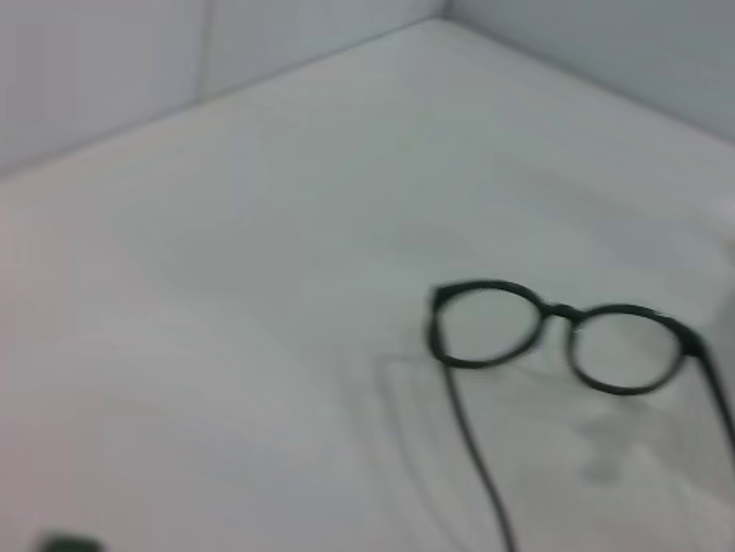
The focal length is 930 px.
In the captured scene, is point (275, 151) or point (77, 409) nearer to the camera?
point (77, 409)

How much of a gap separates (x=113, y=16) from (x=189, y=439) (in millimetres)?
254

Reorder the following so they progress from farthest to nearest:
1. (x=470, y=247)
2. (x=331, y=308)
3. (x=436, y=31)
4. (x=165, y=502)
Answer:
(x=436, y=31) → (x=470, y=247) → (x=331, y=308) → (x=165, y=502)

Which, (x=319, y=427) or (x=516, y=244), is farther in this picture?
(x=516, y=244)

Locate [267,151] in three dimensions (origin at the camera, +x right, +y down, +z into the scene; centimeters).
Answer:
(-6.6, -8.2, 61.6)

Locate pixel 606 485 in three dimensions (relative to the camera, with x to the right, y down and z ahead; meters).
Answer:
(0.112, 0.099, 0.434)

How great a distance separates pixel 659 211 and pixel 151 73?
1.223 ft

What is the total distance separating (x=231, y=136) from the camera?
620 mm

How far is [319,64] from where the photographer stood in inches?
29.56

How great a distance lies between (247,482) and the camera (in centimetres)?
38.6

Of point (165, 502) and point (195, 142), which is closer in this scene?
point (165, 502)

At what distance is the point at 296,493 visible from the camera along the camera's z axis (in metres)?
0.388

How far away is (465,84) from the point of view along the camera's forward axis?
797mm

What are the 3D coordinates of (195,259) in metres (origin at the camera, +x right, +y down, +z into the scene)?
(-0.092, -0.009, 0.501)

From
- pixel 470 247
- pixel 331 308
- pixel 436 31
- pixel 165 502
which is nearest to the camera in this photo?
pixel 165 502

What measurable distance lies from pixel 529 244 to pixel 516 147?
0.144 metres

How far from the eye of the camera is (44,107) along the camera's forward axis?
50.9 cm

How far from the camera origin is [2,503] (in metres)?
0.352

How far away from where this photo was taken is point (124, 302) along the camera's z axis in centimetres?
46.0

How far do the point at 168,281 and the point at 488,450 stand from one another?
0.603ft

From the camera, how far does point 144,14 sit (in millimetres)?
541

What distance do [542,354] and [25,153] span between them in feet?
0.990

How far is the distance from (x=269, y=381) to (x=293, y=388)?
12mm
